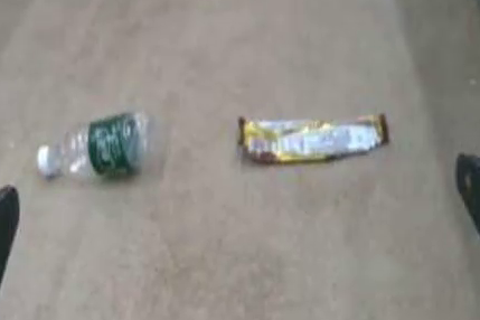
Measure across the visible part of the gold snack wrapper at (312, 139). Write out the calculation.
True size ≈ 20.3 cm
Opposite edges: (238, 141), (388, 137)
Size in pixels = sqrt((388 - 238)^2 + (141 - 137)^2) = 150 px
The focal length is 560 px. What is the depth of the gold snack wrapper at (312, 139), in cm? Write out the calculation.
Distance = focal length * true size / size in pixels = 560 * 20.3 / 150 = 75.8 cm
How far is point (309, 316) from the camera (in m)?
0.58
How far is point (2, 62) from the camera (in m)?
1.08
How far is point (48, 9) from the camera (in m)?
1.21
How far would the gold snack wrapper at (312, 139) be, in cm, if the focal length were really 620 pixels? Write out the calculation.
Distance = focal length * true size / size in pixels = 620 * 20.3 / 150 = 83.9 cm
